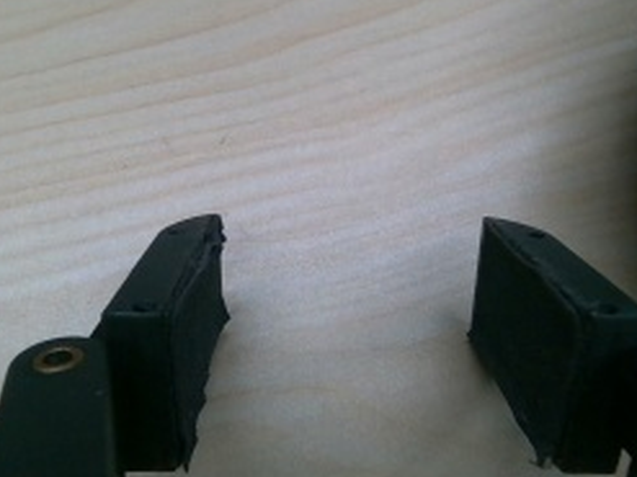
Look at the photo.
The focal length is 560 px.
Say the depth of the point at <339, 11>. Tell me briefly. From where the picture was taken, the point at <339, 11> is about 15.5 centimetres away.
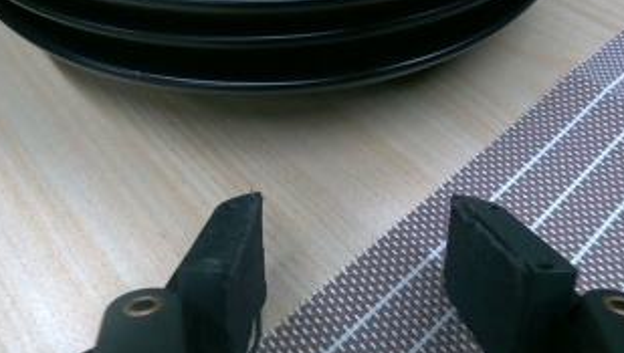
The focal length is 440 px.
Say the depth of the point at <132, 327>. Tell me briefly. From where the picture was taken, the point at <132, 327> is about 5.7 centimetres away.
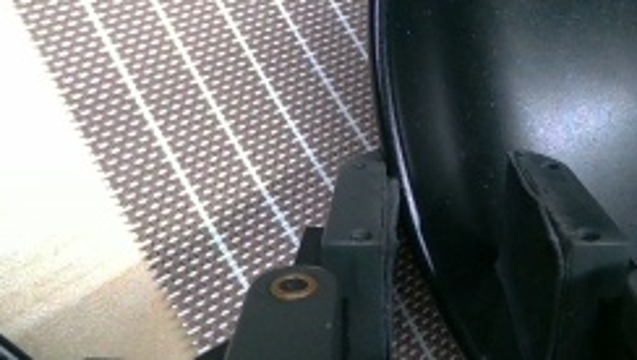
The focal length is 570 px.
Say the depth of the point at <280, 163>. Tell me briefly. From where the picture was taken, the point at <280, 163> is about 12.3 centimetres away.
